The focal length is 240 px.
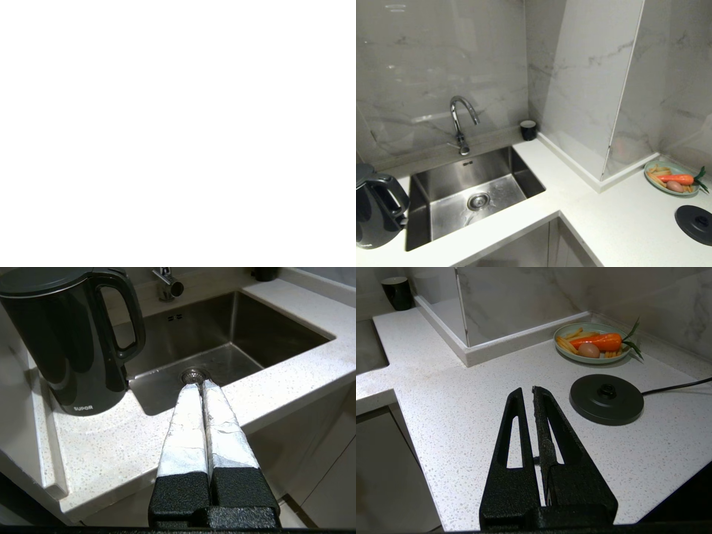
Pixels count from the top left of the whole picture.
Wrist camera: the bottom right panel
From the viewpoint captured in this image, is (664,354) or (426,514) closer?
(664,354)

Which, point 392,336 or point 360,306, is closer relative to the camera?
point 392,336

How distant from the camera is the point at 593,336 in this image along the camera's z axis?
649mm

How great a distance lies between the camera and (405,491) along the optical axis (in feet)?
2.339

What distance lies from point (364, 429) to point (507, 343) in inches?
15.51

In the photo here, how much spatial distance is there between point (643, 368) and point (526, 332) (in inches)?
11.45

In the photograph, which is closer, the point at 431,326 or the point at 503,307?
the point at 503,307

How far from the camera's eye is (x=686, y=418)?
0.457 metres

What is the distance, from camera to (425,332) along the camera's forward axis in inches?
27.67

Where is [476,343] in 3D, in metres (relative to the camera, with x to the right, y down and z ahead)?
(-0.138, -0.134, 0.563)

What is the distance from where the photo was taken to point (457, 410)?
46.0 centimetres

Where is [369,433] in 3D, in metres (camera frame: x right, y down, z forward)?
(-0.391, 0.079, 0.541)

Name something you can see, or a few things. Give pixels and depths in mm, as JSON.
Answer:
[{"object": "base disc", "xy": [605, 399], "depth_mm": 468}]

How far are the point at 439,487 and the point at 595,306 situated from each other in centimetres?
63.1

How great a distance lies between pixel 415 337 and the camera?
0.687 m

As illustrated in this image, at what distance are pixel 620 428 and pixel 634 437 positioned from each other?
0.027m

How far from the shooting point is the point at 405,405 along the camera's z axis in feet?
1.544

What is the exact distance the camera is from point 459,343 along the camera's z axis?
22.51 inches
